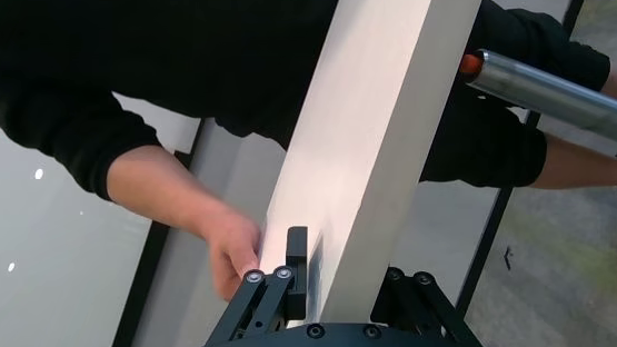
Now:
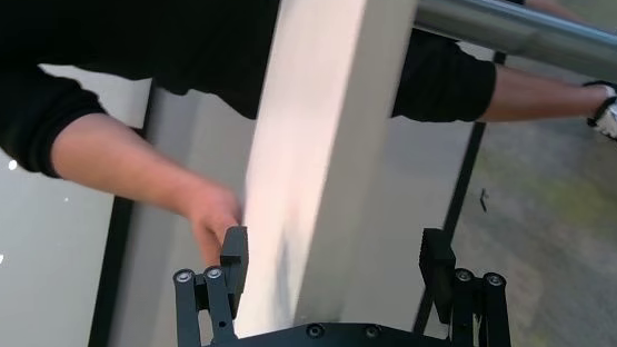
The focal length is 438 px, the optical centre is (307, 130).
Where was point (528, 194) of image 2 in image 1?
[555, 256]
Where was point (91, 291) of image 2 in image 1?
[118, 306]
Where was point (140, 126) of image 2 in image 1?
[187, 152]
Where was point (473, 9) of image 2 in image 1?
[559, 92]
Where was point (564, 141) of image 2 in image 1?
[594, 208]
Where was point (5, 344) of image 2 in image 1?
out of view
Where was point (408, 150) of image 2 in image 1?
[437, 201]
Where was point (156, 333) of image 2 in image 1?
out of view
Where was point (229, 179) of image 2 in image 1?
[263, 211]
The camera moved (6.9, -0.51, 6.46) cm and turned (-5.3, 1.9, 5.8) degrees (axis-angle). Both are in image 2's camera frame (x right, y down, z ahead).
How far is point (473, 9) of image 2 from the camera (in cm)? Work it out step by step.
In image 1: (559, 92)
Lens distortion: small
Without the rotation = (559, 92) rotated by (5.3, -1.9, -5.8) degrees = (537, 27)
Disparity in x = 537 − 473 = 64 px
Pixels from centre = 537 − 307 = 230 px
Depth = (focal length × move right − pixels from centre × move ahead) / disparity = (438 × 6.9 − 230 × 6.46) / 64 = (3022.2 − 1485.8) / 64 = 1536.4 / 64 = 24.0 cm
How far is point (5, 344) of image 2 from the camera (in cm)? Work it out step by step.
In image 1: out of view, so can't triangulate
Depth by eye ≈ 122.6 cm
